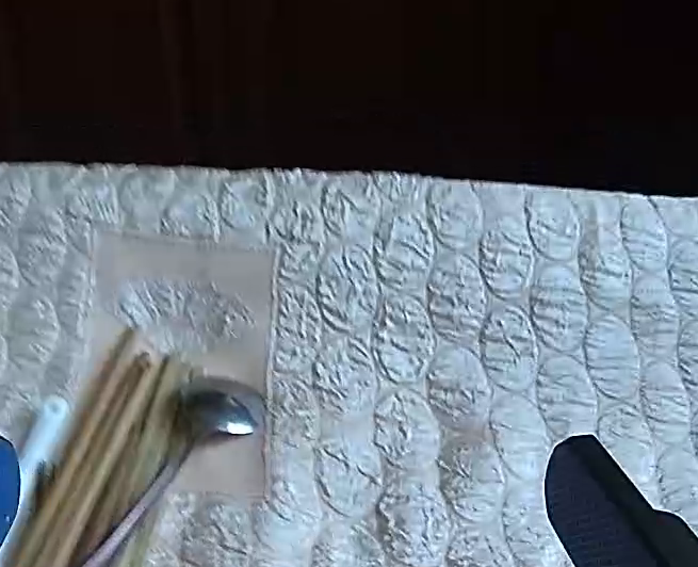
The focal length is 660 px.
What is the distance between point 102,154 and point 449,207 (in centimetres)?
78.0

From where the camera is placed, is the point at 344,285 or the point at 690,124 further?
the point at 690,124

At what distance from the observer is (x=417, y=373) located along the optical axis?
12.85 inches

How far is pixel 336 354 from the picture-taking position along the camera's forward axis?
327 millimetres

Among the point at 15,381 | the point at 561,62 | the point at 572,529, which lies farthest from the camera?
the point at 561,62

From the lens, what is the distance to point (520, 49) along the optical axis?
2.874 feet

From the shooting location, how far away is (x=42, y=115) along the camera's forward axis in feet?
2.994

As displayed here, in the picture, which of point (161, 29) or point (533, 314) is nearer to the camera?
point (533, 314)

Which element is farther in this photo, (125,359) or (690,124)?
(690,124)

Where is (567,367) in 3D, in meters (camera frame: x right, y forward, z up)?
(0.113, 0.326, -0.043)

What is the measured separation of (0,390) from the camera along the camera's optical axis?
29.9cm

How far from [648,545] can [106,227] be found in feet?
1.038

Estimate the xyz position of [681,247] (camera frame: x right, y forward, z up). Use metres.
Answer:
(0.194, 0.349, 0.019)

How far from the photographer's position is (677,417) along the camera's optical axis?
31.4 centimetres

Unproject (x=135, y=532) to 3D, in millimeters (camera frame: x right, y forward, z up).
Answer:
(-88, 256, -107)

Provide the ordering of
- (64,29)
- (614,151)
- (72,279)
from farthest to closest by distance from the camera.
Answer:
1. (614,151)
2. (64,29)
3. (72,279)

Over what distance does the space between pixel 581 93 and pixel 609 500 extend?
940mm

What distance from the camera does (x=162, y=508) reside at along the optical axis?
26.8cm

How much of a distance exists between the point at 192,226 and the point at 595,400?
22.8 centimetres

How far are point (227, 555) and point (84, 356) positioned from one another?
0.130m

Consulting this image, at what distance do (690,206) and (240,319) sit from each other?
0.905ft

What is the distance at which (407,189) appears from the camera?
354mm

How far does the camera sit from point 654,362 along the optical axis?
326mm
